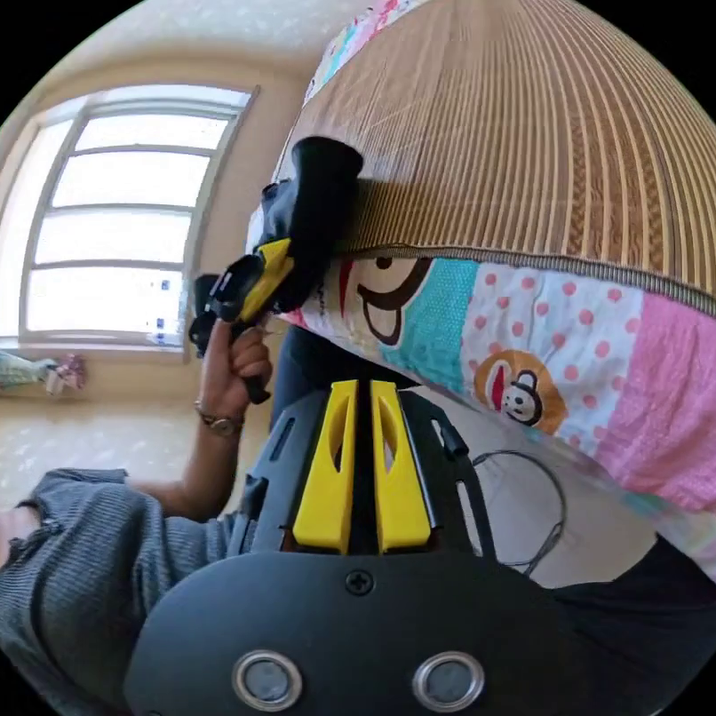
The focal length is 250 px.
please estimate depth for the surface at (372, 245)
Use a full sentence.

The scene depth at the surface at (372, 245) is 29.2 cm.

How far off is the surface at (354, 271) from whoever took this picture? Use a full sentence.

The surface at (354, 271) has a depth from the camera of 32.3 cm.

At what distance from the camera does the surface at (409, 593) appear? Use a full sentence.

The surface at (409, 593) is at a depth of 3.5 cm.

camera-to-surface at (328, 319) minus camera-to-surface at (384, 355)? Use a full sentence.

The camera's distance to the surface at (328, 319) is greater than its distance to the surface at (384, 355) by 9.9 cm.

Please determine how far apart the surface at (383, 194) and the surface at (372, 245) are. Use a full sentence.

Measured in 3D, the distance from the surface at (383, 194) to the surface at (372, 245) is 7.1 cm.

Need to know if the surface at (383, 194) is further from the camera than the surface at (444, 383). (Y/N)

Y

